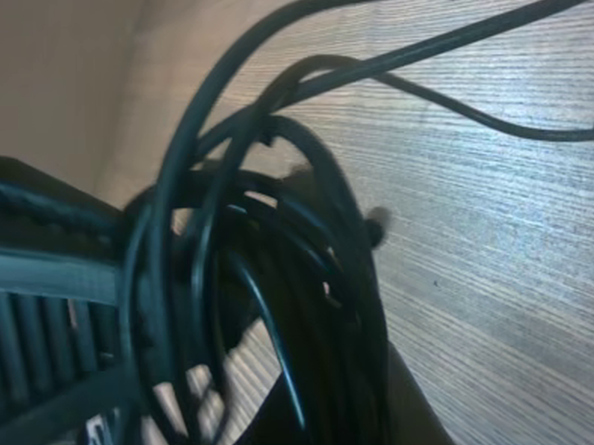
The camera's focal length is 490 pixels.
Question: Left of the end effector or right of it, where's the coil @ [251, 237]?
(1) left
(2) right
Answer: 1

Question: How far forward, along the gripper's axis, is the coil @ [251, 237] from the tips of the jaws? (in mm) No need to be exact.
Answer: 10 millimeters

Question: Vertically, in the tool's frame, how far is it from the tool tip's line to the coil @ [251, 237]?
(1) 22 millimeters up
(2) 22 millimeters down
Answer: 1

